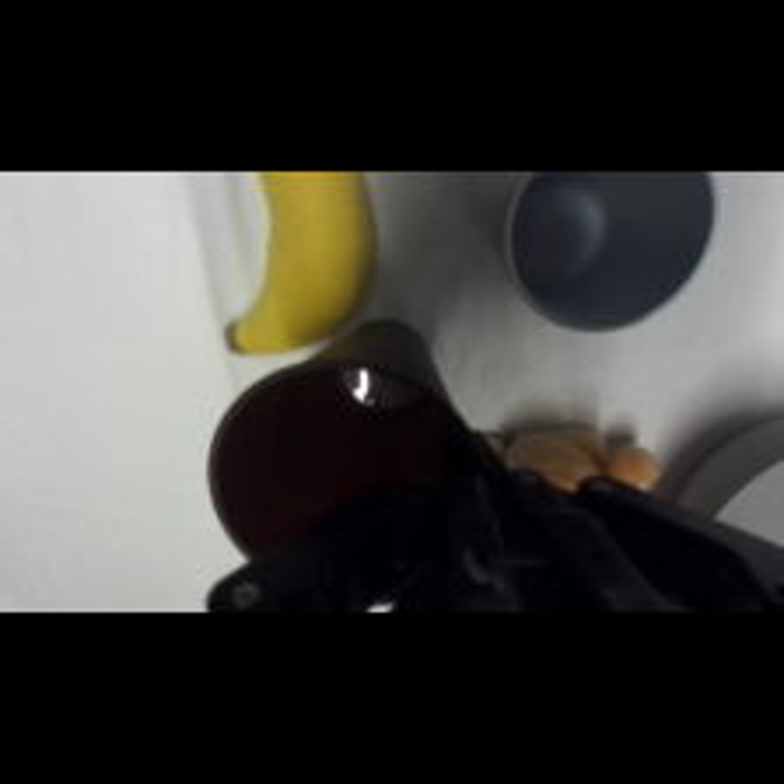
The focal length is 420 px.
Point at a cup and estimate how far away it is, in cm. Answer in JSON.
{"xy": [593, 250], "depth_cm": 22.8}
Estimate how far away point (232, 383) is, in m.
0.281
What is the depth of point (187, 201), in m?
0.247
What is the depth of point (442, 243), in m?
0.242
